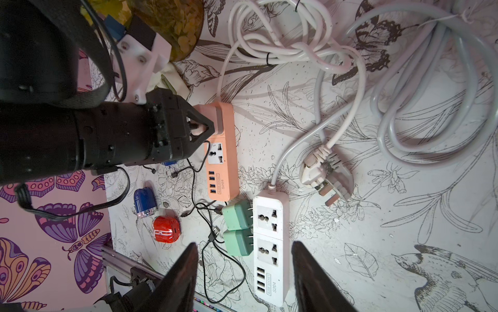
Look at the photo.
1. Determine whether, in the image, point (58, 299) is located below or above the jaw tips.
Point (58, 299) appears below the jaw tips in the image.
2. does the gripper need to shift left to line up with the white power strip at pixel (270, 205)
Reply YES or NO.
NO
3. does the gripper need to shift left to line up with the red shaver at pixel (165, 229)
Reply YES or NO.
YES
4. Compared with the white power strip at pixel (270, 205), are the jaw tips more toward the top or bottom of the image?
The jaw tips are closer to the bottom edge than the white power strip at pixel (270, 205).
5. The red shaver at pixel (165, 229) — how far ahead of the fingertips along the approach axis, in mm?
220 millimeters or so.
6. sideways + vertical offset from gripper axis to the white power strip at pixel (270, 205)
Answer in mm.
It's 37 millimeters right and 92 millimeters down.
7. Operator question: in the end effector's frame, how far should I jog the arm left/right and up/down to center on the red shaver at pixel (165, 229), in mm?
Shift 182 millimeters left and 236 millimeters down.
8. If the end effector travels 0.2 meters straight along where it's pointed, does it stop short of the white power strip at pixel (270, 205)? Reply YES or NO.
NO
